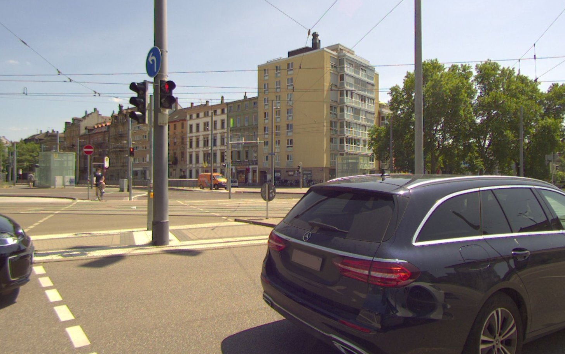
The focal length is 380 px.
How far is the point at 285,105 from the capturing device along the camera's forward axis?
231ft

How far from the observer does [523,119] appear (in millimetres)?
58391

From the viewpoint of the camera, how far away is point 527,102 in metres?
58.5

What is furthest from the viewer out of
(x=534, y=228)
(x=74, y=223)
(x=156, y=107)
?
(x=74, y=223)

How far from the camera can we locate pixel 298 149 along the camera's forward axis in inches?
2696

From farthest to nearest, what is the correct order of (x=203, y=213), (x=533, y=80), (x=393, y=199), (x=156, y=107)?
(x=533, y=80) → (x=203, y=213) → (x=156, y=107) → (x=393, y=199)

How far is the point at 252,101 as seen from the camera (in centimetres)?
7646

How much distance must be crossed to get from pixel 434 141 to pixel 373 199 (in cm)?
6338

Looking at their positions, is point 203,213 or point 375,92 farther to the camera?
point 375,92

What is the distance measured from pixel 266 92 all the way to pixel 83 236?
66833 mm

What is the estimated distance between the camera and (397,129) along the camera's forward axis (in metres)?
62.6

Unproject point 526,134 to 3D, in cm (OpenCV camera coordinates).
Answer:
(4045, -682, 6489)

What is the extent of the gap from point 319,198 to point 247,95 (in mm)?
75037

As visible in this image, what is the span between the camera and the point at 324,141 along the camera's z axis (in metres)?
65.8

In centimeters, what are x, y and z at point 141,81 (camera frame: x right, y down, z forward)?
(-276, -179, 736)

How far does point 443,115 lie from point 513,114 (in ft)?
36.3

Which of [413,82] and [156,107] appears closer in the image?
[156,107]

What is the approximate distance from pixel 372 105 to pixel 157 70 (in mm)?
75749

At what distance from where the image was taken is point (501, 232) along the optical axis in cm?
296

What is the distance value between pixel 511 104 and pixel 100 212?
206ft

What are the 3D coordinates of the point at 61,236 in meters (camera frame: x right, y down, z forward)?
(-4.98, 1.29, 8.49)

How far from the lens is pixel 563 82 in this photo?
212 feet

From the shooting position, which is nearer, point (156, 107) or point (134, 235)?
point (156, 107)
